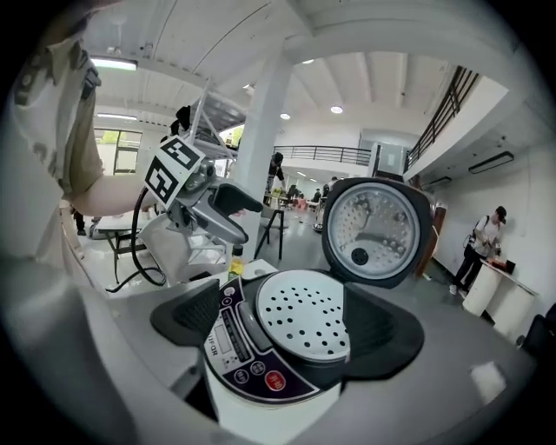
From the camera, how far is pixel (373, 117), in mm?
It's roughly 3934mm from the lens.
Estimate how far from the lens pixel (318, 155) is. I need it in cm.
Approximately 590.0cm.
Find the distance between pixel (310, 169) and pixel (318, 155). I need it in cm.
roughly 82.3cm
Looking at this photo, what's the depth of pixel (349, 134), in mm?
Roughly 4815mm.
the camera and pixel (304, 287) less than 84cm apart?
yes
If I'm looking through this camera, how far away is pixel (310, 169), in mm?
6230mm or so.
